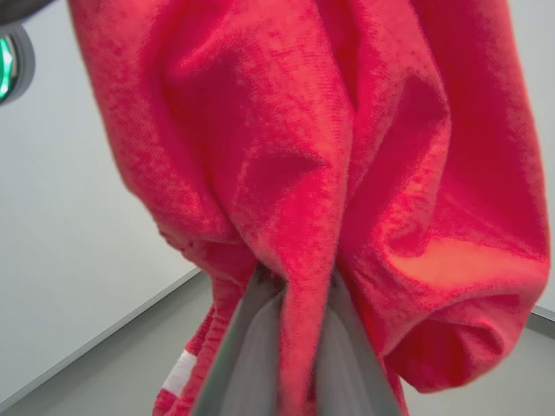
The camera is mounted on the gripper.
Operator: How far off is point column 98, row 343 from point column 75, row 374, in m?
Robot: Approximately 0.068 meters.
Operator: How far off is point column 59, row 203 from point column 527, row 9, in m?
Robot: Approximately 0.699 meters.
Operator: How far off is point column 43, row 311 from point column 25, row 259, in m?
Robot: Approximately 0.097 meters.
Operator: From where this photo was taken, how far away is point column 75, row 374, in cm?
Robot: Approximately 63.4 centimeters.
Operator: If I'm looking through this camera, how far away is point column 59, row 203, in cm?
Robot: Approximately 50.5 centimeters.
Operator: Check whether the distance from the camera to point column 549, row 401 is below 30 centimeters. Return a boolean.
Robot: False
